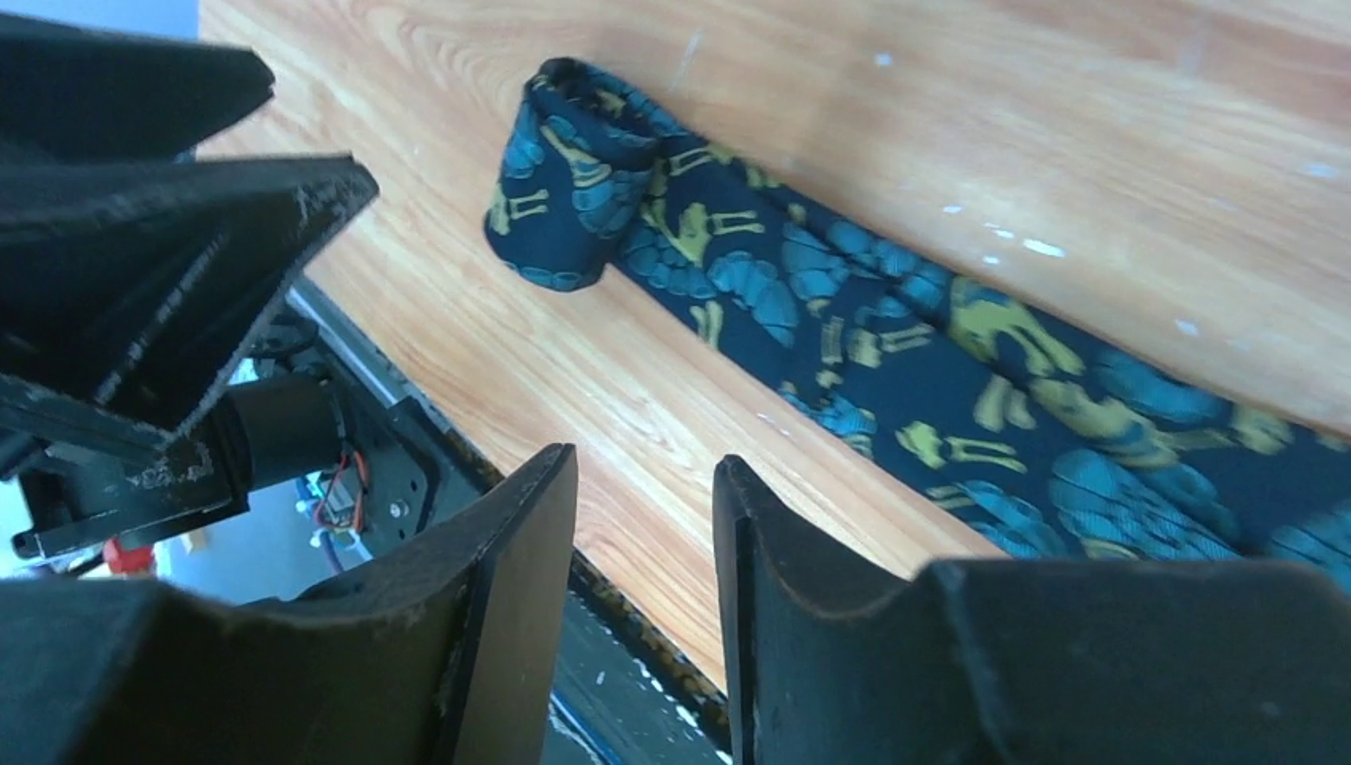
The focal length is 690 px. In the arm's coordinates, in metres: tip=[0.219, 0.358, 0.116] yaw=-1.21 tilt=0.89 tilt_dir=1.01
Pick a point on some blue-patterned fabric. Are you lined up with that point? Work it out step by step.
Blue-patterned fabric: at (1090, 461)
Going straight down, the gripper lands at: (813, 389)
Gap right in the picture ≈ 0.077 m
Gap up in the picture ≈ -0.010 m
Picture right, in the arm's axes = (cos(yaw), sin(yaw)) = (cos(-1.21), sin(-1.21)) = (0.353, -0.936)
Picture up, in the arm's axes = (-sin(yaw), cos(yaw)) = (0.936, 0.353)
Move = gap right · picture right + gap up · picture up = 0.077 · (0.353, -0.936) + (-0.010) · (0.936, 0.353) = (0.018, -0.076) m
New position = tip + move = (0.219, 0.358) + (0.018, -0.076) = (0.237, 0.282) m
Length of the move = √(0.018² + (-0.076)²) = 0.078 m
Lined up (within 0.02 m)? 0.078 ≥ 0.02, so no
